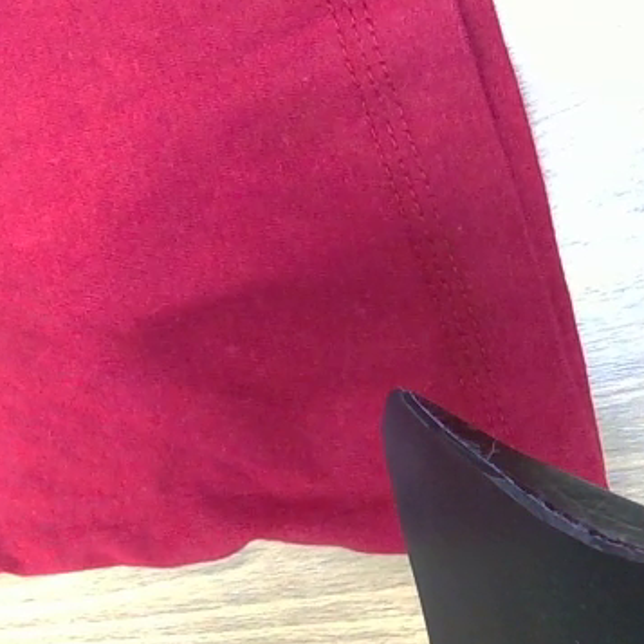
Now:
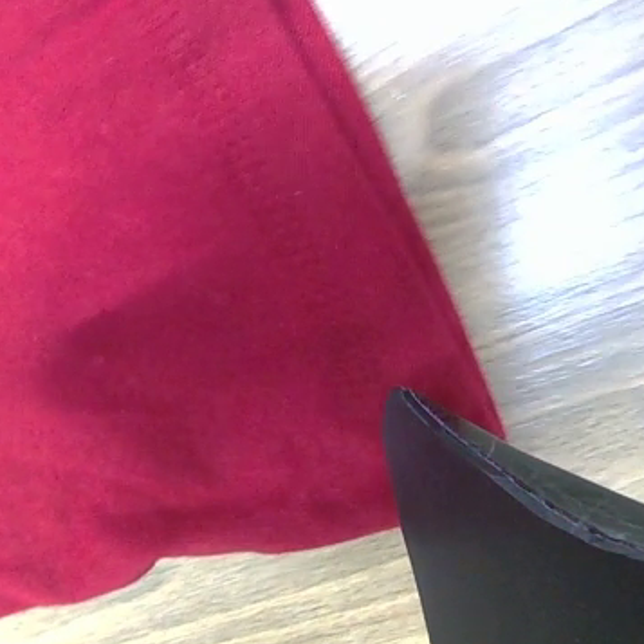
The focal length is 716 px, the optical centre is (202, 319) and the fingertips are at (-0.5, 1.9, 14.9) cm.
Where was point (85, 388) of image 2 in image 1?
[215, 374]
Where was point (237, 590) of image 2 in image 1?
[315, 580]
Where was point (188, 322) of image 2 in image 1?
[327, 327]
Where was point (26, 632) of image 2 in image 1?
[105, 587]
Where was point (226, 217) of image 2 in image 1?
[385, 238]
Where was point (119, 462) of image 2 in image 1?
[234, 446]
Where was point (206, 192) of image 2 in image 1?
[370, 212]
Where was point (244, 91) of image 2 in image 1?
[428, 127]
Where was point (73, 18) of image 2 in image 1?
[277, 36]
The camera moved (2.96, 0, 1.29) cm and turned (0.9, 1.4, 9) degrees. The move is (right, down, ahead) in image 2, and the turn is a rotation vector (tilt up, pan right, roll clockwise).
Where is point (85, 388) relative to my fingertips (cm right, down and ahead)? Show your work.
Same point in image 1: (215, 374)
Lens distortion: small
Corrected for the turn = (215, 374) rotated by (-0.9, -1.4, -9) degrees = (207, 384)
Disparity in x = 207 − 85 = 122 px
Pixels from centre = 207 − 202 = 5 px
Depth = (focal length × move right − pixels from centre × move ahead) / disparity = (716 × 2.96 − 5 × 1.29) / 122 = (2119.36 − 6.45) / 122 = 2112.91 / 122 = 17.3 cm
Right of the camera = (x − centre x) × depth / focal length = (85 − 202) × 17.3 / 716 = -2.8 cm
Down from the camera = (y − centre y) × depth / focal length = (388 − 319) × 17.3 / 716 = 1.7 cm
From the fingertips = (right, down, depth) − fingertips = (-2.8, 1.7, 17.3) − (-0.5, 1.9, 14.9) = (-2.3, -0.2, 2.4) cm
Between the fingers? no
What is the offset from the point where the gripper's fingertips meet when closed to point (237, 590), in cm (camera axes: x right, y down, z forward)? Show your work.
Same point in image 1: (315, 580)
Lens distortion: small
Corrected for the turn = (315, 580) rotated by (-0.9, -1.4, -9) degrees = (338, 572)
Disparity in x = 338 − 237 = 101 px
Pixels from centre = 338 − 202 = 136 px
Depth = (focal length × move right − pixels from centre × move ahead) / disparity = (716 × 2.96 − 136 × 1.29) / 101 = (2119.36 − 175.44) / 101 = 1943.92 / 101 = 19.2 cm
Right of the camera = (x − centre x) × depth / focal length = (237 − 202) × 19.2 / 716 = 0.9 cm
Down from the camera = (y − centre y) × depth / focal length = (590 − 319) × 19.2 / 716 = 7.3 cm
From the fingertips = (right, down, depth) − fingertips = (0.9, 7.3, 19.2) − (-0.5, 1.9, 14.9) = (1.4, 5.4, 4.3) cm
Between the fingers? no
